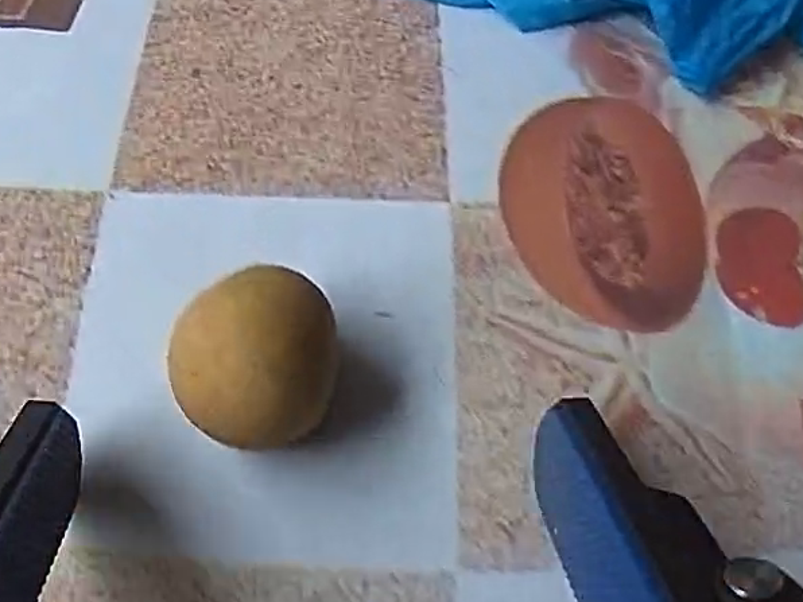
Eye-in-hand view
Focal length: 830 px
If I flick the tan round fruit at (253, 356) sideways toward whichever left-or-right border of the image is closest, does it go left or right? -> left
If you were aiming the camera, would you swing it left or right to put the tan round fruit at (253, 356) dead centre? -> left
